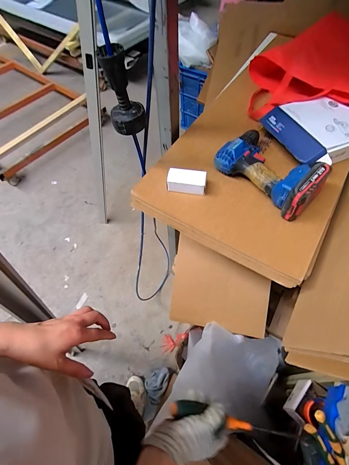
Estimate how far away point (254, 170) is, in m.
0.52
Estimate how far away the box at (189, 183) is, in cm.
56.8
